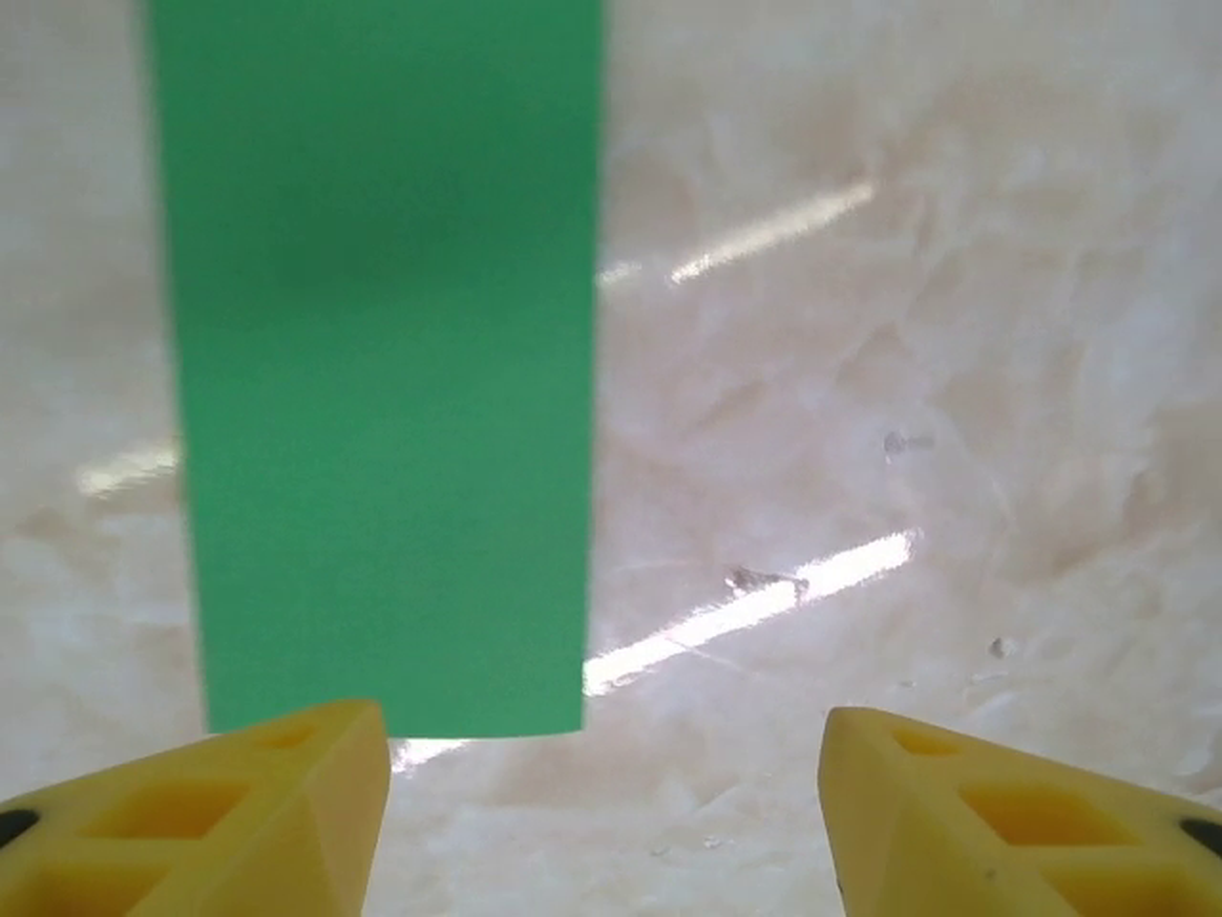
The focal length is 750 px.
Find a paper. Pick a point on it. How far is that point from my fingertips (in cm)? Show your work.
Where the fingertips would meet: pixel (605, 739), depth ≈ 9.4 cm
Paper: pixel (384, 365), depth ≈ 17.4 cm
Ahead = object depth − fingertip depth = 17.4 − 9.4 = 8.0 cm
Right of the fingertips ≈ -5.0 cm
Down from the fingertips ≈ -5.7 cm
Straight-line distance = √(ahead² + right² + down²) = √(8.0² + (-5.0)² + (-5.7)²) = 11.0 cm
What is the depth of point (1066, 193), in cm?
18.7
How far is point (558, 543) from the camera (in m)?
0.190
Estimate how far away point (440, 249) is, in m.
0.170
